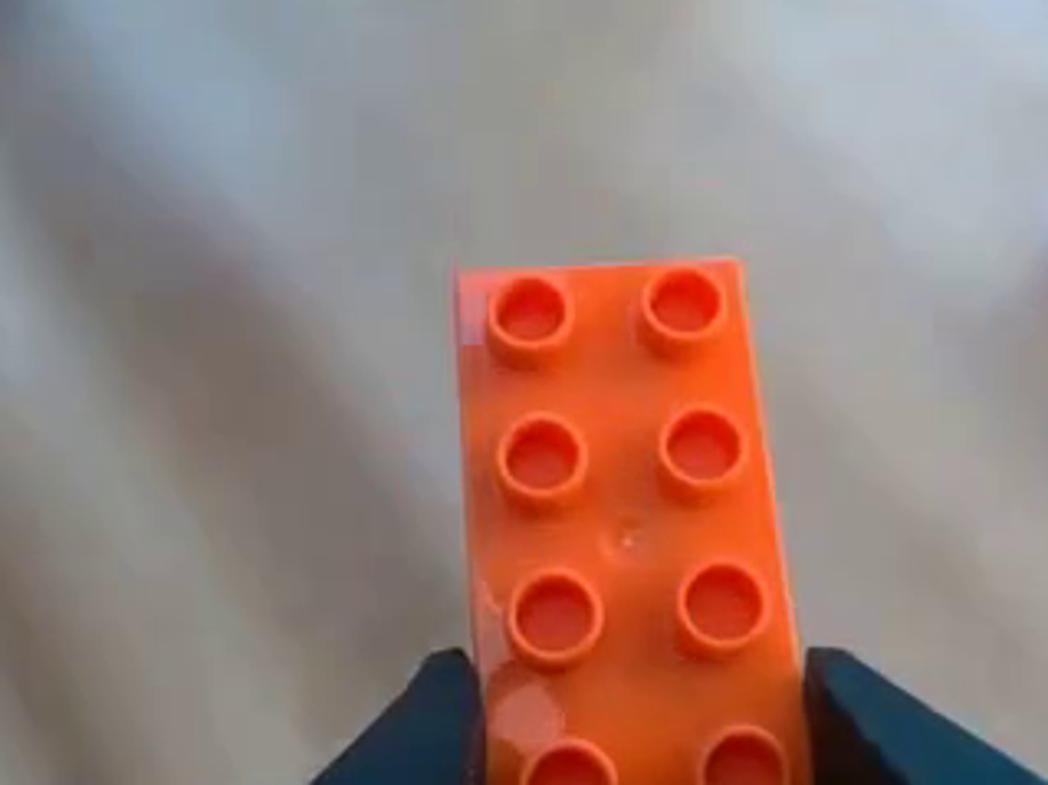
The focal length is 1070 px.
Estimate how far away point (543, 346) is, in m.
0.11
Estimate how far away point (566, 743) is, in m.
0.10
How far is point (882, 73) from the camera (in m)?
0.28
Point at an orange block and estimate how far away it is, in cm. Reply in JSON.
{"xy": [632, 632], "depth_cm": 10.2}
